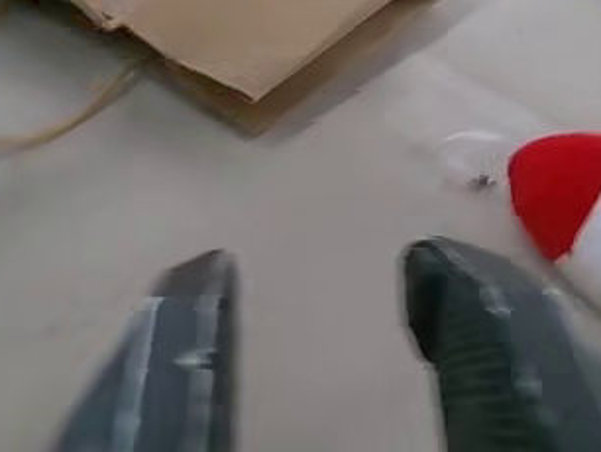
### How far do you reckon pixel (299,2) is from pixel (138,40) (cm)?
7.2

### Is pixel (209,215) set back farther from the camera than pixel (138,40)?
No.

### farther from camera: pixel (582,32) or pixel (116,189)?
pixel (582,32)

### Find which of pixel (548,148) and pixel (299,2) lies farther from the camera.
pixel (299,2)

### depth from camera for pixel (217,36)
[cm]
30.4

